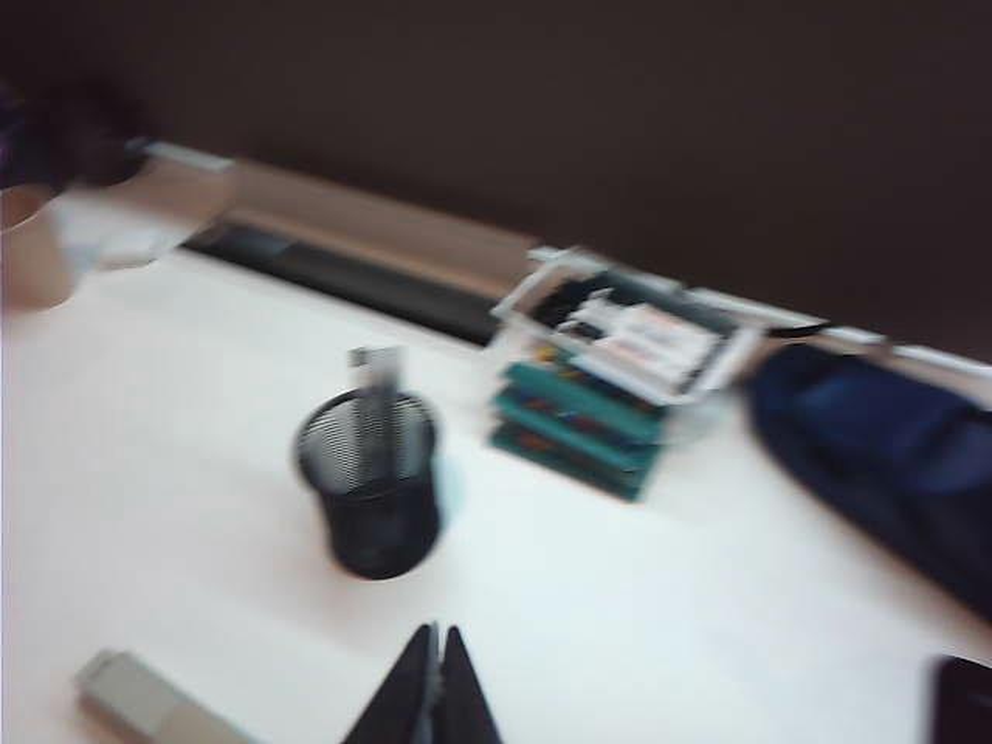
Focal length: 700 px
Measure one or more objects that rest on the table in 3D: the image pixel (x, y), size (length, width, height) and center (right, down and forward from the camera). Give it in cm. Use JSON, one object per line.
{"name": "black mesh pen holder", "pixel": [371, 475], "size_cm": [8.5, 8.1, 9.5], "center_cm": [-8.0, 7.9, 47.5]}

